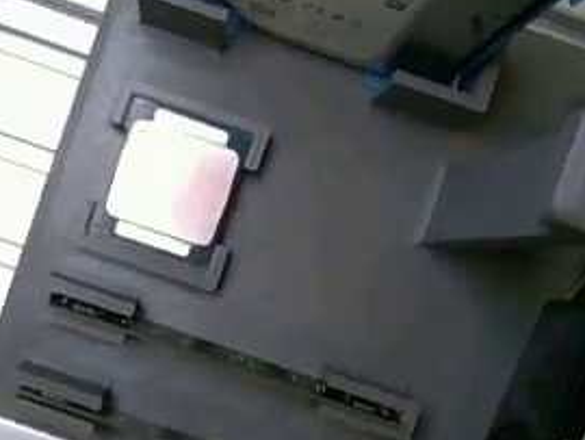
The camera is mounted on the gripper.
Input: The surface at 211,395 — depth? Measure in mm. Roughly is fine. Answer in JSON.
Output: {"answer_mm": 324}
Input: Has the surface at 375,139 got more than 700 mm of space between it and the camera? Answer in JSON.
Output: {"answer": false}
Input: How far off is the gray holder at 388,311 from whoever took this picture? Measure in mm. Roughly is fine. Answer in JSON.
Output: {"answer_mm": 334}
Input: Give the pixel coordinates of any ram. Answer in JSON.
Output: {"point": [226, 360]}
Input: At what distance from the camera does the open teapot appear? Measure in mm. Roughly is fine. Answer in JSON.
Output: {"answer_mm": null}
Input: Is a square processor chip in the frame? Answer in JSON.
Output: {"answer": true}
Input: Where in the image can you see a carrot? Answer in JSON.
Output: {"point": null}
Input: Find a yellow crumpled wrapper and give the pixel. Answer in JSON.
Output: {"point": null}
